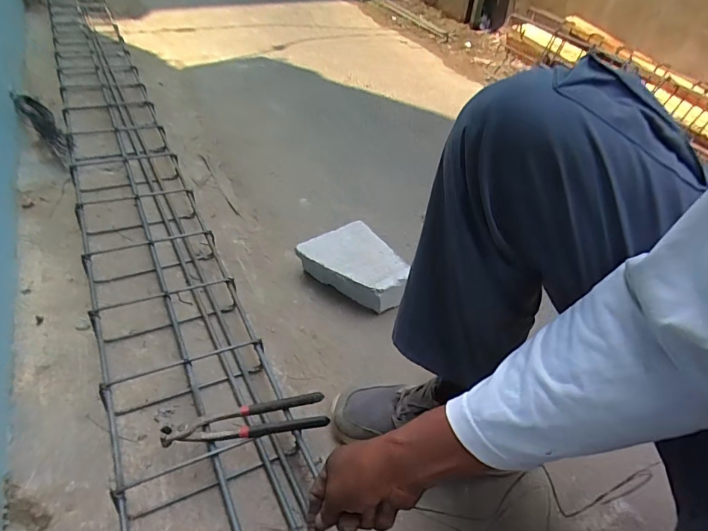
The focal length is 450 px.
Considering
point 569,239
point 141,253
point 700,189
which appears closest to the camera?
point 700,189

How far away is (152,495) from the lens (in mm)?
602

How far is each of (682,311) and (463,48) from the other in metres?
2.046

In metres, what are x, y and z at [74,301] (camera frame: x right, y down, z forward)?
(-0.517, 0.067, 0.833)

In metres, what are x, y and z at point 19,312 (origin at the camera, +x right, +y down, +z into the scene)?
(-0.592, 0.084, 0.799)

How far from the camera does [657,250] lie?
1.015 ft

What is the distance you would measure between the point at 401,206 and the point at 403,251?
0.179 m

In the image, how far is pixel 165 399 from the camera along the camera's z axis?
2.319 feet

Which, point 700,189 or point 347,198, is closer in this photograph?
point 700,189

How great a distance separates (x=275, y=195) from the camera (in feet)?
3.727

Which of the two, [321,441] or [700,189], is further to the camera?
[321,441]

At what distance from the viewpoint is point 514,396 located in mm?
367

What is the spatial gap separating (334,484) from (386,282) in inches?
17.83

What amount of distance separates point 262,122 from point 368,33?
3.260 feet

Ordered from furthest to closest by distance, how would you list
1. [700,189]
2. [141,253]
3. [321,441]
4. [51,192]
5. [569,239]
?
1. [51,192]
2. [141,253]
3. [321,441]
4. [569,239]
5. [700,189]

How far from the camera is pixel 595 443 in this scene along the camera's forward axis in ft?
1.137

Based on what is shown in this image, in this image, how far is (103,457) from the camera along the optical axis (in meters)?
0.635

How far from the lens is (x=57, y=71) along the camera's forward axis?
58.48 inches

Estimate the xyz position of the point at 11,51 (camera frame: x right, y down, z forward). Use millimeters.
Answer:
(-1084, -677, 1428)

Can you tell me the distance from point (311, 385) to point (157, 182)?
27.64 inches

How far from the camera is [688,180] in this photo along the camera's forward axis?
356mm

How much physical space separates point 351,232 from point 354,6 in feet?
6.149

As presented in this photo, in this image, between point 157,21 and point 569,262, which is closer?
point 569,262
